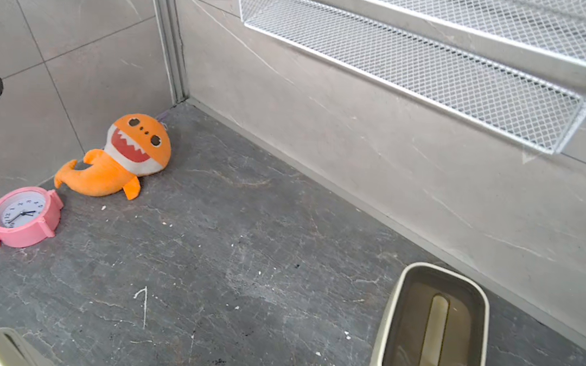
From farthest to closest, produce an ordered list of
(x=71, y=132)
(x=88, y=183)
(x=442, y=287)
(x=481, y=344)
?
(x=71, y=132), (x=88, y=183), (x=442, y=287), (x=481, y=344)

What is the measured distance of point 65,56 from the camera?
712 millimetres

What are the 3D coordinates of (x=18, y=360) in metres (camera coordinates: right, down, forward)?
(-0.175, 0.106, 0.211)

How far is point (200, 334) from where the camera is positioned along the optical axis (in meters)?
0.52

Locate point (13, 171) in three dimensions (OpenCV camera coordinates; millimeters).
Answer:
(-577, -22, 716)

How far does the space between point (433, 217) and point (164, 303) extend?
471 millimetres

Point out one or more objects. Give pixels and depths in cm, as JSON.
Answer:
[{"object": "orange plush", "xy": [117, 161], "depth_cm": 66.9}, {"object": "box", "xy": [430, 346], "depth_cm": 46.5}]

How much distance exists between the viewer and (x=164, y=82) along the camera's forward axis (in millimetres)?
920

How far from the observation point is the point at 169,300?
0.55 meters

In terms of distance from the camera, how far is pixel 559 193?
0.50 m

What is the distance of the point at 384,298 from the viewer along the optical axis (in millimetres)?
578

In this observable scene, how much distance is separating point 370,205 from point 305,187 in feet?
0.43

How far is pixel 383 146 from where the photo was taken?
2.122ft

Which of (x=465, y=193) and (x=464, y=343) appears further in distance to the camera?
(x=465, y=193)

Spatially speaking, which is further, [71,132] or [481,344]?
[71,132]

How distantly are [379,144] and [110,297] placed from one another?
504 millimetres

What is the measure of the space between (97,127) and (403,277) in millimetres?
723

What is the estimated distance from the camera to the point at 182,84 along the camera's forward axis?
37.21 inches
